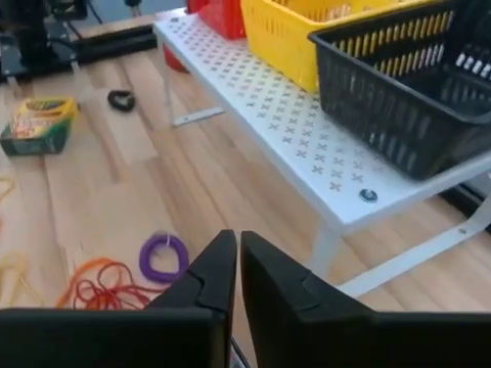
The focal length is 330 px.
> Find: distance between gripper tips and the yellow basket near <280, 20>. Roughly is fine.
19 centimeters
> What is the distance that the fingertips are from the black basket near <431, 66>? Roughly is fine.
25 centimeters
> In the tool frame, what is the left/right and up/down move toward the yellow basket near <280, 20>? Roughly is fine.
4 centimeters to the right, 8 centimeters up
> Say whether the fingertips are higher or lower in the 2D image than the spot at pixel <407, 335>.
higher
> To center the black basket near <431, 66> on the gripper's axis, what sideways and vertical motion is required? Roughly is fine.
17 centimeters to the right, 5 centimeters up
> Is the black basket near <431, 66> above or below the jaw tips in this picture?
above
